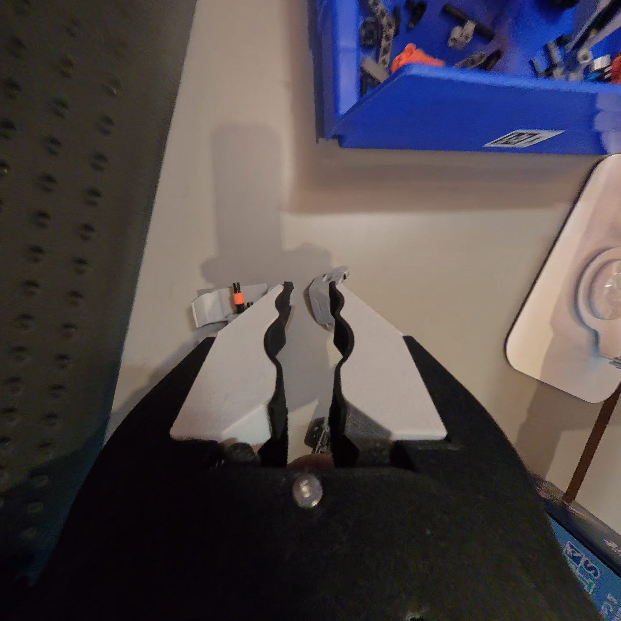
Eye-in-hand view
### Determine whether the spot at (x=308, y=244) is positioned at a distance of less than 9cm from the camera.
no

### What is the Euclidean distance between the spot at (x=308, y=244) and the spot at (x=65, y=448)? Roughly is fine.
23cm

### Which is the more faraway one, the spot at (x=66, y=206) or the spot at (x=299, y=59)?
the spot at (x=299, y=59)

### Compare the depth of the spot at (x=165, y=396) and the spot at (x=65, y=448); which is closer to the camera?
the spot at (x=165, y=396)

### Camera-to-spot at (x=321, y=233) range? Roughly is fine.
21cm

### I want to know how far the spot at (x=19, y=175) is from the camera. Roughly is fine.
15cm

